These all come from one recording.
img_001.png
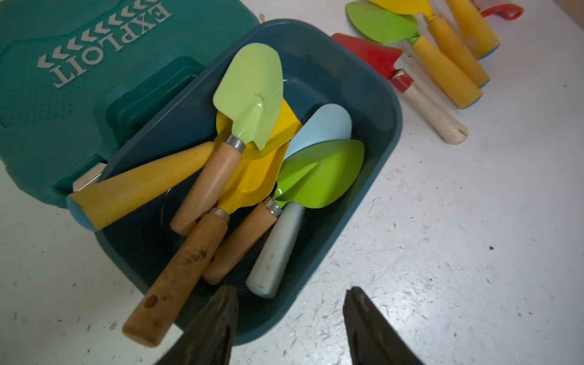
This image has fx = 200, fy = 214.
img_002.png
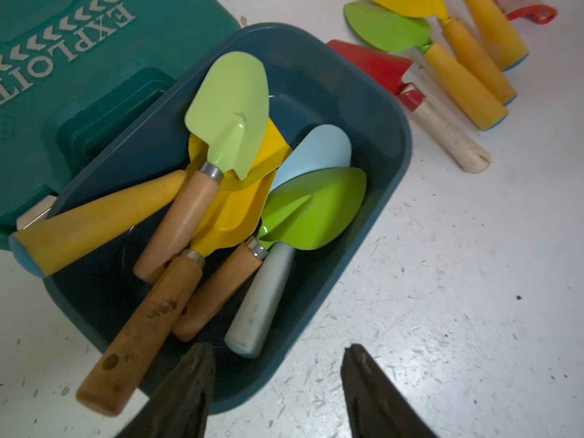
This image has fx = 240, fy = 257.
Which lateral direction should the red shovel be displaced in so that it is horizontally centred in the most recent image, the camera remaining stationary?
left

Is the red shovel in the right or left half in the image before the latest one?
right

